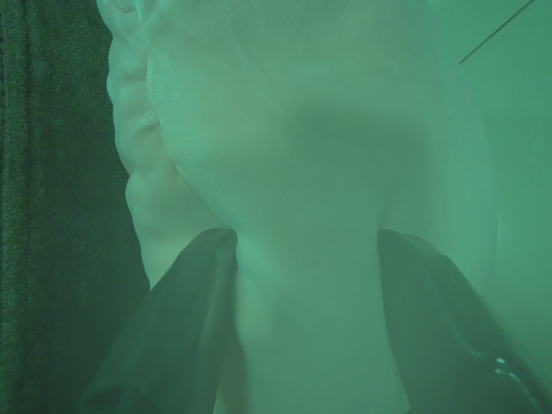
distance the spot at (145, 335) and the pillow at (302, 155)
0.053 meters
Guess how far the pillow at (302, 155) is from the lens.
0.087 meters
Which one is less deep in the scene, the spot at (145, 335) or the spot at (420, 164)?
The spot at (145, 335)
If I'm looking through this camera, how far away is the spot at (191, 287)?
0.069 meters
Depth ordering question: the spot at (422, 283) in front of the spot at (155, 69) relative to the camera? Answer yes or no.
Yes
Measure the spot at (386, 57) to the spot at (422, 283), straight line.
0.068 meters
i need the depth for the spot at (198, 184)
0.092 meters
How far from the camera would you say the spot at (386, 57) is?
0.104 meters
